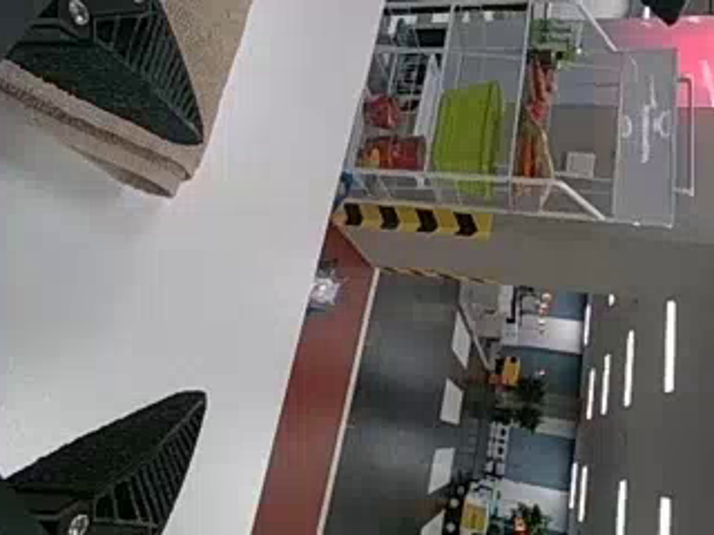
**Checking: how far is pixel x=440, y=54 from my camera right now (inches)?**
Looks like 91.8in.

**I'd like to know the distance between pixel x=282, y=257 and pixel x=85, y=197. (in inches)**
About 8.6in apart.

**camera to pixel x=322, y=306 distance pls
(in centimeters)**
I'd estimate 223.7cm.

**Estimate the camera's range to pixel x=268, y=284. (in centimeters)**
I'd estimate 46.1cm.

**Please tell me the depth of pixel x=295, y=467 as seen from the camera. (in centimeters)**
Around 261.0cm.

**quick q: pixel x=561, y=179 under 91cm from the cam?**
no

